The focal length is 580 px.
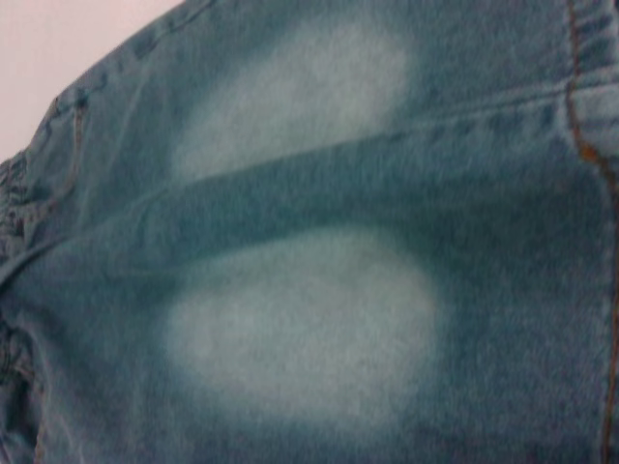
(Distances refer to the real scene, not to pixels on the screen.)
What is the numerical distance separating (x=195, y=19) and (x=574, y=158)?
0.28 m

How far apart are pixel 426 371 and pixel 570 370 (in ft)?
0.18

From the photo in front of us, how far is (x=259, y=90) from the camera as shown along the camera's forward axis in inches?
13.33

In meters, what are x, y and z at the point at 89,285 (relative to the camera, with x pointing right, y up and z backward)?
(-0.153, -0.035, -0.400)

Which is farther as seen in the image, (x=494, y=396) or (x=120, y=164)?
(x=120, y=164)

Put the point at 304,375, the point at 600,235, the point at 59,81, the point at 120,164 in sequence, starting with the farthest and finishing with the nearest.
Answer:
the point at 59,81, the point at 120,164, the point at 304,375, the point at 600,235

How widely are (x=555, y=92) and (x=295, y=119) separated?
15.2 centimetres

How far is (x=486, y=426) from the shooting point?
21.4cm

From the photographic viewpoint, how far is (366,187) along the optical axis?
0.813 feet

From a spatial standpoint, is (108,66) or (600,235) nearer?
(600,235)

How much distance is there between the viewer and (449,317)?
0.23 m

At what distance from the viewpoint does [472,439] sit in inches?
8.53

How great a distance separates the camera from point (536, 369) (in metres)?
0.21

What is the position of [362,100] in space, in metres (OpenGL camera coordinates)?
(0.023, 0.066, -0.288)

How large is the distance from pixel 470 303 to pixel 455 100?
0.290 ft

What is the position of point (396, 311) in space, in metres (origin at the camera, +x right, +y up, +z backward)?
(0.034, -0.033, -0.249)

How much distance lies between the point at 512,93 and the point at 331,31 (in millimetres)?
135

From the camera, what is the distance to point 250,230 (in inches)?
11.72

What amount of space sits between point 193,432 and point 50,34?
42.0 cm

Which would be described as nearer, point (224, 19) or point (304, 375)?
point (304, 375)

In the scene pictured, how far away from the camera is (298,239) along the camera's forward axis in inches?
11.30

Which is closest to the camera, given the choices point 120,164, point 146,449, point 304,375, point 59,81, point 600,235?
point 600,235

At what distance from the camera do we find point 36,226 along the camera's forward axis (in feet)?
1.53
